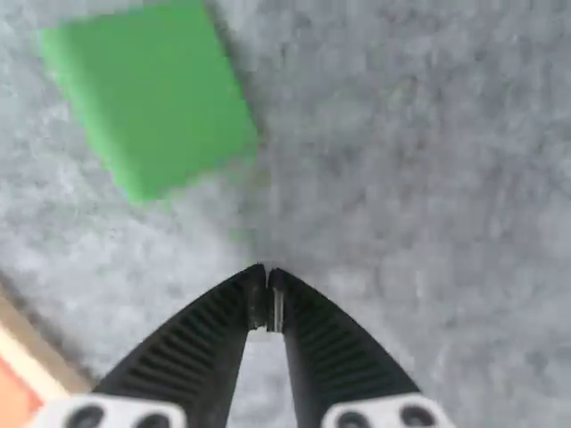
1. how far apart the spot at pixel <70, 331> and the spot at pixel <308, 387>
(1) 0.023 meters
(2) 0.093 meters
(3) 0.187 meters
(4) 0.046 meters
(2)
2. What's the distance to the spot at pixel <27, 317> from the camera position?
(1) 0.261 meters
(2) 0.068 meters
(3) 0.134 meters
(3)
3. Of the spot at pixel <90, 321> and the spot at pixel <187, 79>, which lies nearer to the camera?
(1) the spot at pixel <187, 79>
(2) the spot at pixel <90, 321>
(1)
4. Say the depth of the spot at pixel <308, 387>.
(1) 0.085 meters
(2) 0.039 meters
(1)
5. Estimate the distance between the camera and the spot at pixel <519, 144>.
(1) 0.057 meters
(2) 0.104 meters
(3) 0.031 meters
(2)
6. Can you tell how far the spot at pixel <244, 312> is from the camera?
(1) 0.109 meters
(2) 0.176 meters
(3) 0.284 meters
(4) 0.068 meters
(1)
7. Depth reading at the spot at pixel <70, 331>?
(1) 0.064 meters
(2) 0.135 meters
(2)
